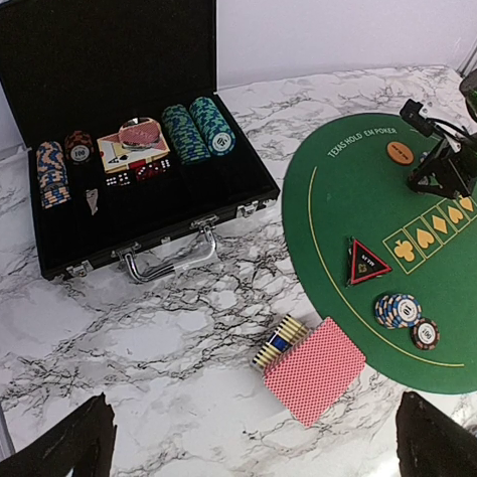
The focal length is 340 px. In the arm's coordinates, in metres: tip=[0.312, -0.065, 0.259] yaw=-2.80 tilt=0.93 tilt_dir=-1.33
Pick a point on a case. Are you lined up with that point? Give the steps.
Case: at (89, 63)
Where the gripper would land, going straight down: (222, 413)
Offset right in the picture ≈ -0.188 m
Offset up in the picture ≈ 0.373 m
Picture right, in the arm's axes = (cos(yaw), sin(yaw)) = (cos(-2.80), sin(-2.80)) = (-0.942, -0.335)
Picture up, in the arm's axes = (-sin(yaw), cos(yaw)) = (0.335, -0.942)
Move = offset right × picture right + offset up × picture up = -0.188 × (-0.942, -0.335) + 0.373 × (0.335, -0.942) = (0.302, -0.288) m
Goal = tip + move = (0.312, -0.065) + (0.302, -0.288) = (0.614, -0.353) m
Length of the move = √(0.302² + (-0.288)²) = 0.417 m
Lined up (within 0.02 m)? 0.417 ≥ 0.02, so no
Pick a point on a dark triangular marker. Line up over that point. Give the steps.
Dark triangular marker: at (368, 266)
Where the gripper would land, going straight down: (222, 413)
Offset right in the picture ≈ 0.175 m
Offset up in the picture ≈ 0.165 m
Picture right, in the arm's axes = (cos(yaw), sin(yaw)) = (cos(-2.80), sin(-2.80)) = (-0.942, -0.335)
Picture up, in the arm's axes = (-sin(yaw), cos(yaw)) = (0.335, -0.942)
Move = offset right × picture right + offset up × picture up = 0.175 × (-0.942, -0.335) + 0.165 × (0.335, -0.942) = (-0.110, -0.214) m
Goal = tip + move = (0.312, -0.065) + (-0.110, -0.214) = (0.202, -0.279) m
Length of the move = √((-0.110)² + (-0.214)²) = 0.241 m
Lined up already (within 0.02 m)? 0.241 ≥ 0.02, so no
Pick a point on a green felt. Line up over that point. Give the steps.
Green felt: at (462, 283)
Where the gripper would land, going straight down: (222, 413)
Offset right in the picture ≈ 0.331 m
Offset up in the picture ≈ 0.144 m
Picture right, in the arm's axes = (cos(yaw), sin(yaw)) = (cos(-2.80), sin(-2.80)) = (-0.942, -0.335)
Picture up, in the arm's axes = (-sin(yaw), cos(yaw)) = (0.335, -0.942)
Move = offset right × picture right + offset up × picture up = 0.331 × (-0.942, -0.335) + 0.144 × (0.335, -0.942) = (-0.264, -0.247) m
Goal = tip + move = (0.312, -0.065) + (-0.264, -0.247) = (0.048, -0.312) m
Length of the move = √((-0.264)² + (-0.247)²) = 0.362 m
Lined up already (within 0.02 m)? 0.362 ≥ 0.02, so no
